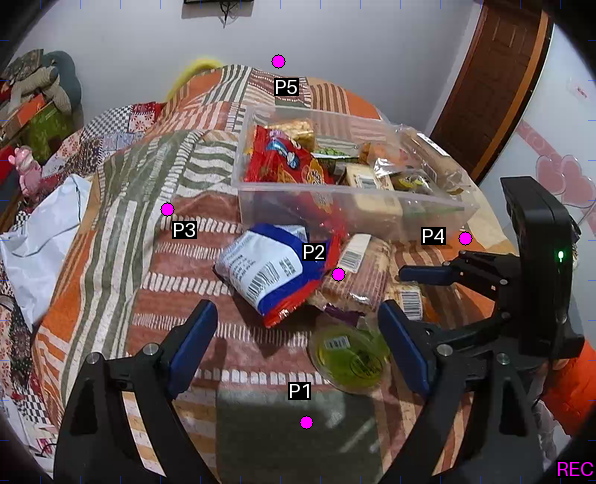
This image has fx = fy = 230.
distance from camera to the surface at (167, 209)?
roughly 21.0 centimeters
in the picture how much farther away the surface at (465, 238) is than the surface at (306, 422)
roughly 15.1 centimeters
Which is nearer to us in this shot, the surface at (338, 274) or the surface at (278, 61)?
the surface at (338, 274)
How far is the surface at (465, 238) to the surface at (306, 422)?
roughly 30.9 centimeters
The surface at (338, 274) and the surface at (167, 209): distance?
roughly 18.5 centimeters
